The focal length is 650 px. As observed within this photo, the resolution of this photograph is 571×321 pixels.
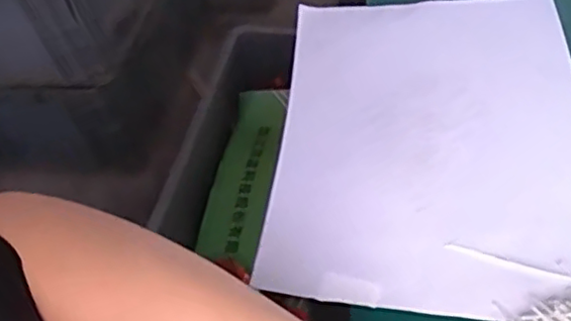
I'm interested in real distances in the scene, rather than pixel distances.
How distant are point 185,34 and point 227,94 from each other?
2.579 ft

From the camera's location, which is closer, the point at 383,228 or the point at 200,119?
the point at 383,228

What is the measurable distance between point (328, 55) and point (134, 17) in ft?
2.951

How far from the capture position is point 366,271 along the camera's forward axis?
455 millimetres

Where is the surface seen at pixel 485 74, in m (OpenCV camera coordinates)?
(0.182, -0.078, 0.575)

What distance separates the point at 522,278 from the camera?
43.1cm

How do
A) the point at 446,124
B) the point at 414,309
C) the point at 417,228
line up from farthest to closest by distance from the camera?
the point at 446,124 → the point at 417,228 → the point at 414,309

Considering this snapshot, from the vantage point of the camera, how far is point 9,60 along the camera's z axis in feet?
4.622

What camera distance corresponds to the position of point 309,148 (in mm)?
537

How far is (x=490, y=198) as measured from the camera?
487mm

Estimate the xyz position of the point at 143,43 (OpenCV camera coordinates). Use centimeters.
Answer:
(-34.7, -29.0, 170.2)

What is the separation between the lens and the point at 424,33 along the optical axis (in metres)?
0.624

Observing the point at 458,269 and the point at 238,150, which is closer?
the point at 458,269

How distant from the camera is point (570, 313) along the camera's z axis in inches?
15.55

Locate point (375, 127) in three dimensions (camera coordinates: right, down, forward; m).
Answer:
(0.078, -0.027, 0.549)

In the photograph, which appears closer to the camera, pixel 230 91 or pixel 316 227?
pixel 316 227

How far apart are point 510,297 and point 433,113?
0.188 m

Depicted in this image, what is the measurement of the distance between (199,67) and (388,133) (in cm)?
131.8

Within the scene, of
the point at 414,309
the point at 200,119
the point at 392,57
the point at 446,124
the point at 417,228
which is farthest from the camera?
the point at 200,119

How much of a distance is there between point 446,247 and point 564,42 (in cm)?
25.2

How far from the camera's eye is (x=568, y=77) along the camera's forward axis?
55.0 centimetres

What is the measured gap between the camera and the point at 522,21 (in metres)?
0.607

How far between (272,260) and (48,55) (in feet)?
3.474
